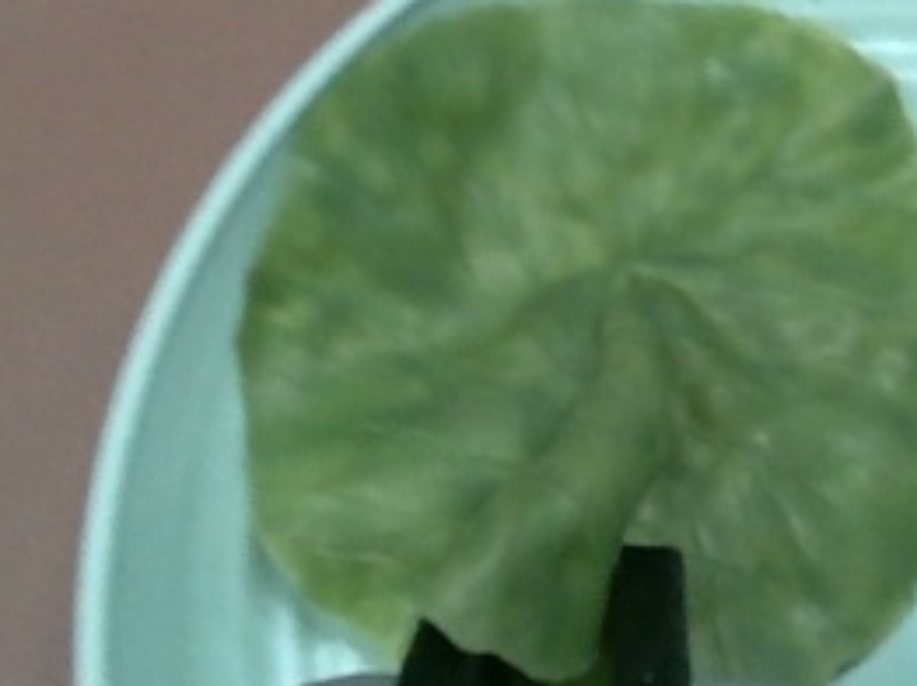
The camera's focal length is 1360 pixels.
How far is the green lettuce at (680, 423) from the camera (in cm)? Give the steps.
Real span ≈ 10.0 cm
Edges: (347, 68), (881, 637)
Span in pixels = √((881 − 347)² + (637 − 68)²) = 780 px
Depth = focal length × real span ÷ span in pixels = 1360 × 10.0 ÷ 780 = 17.4 cm
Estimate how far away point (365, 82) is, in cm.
18.2
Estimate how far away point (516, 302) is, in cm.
17.9
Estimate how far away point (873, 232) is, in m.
0.183
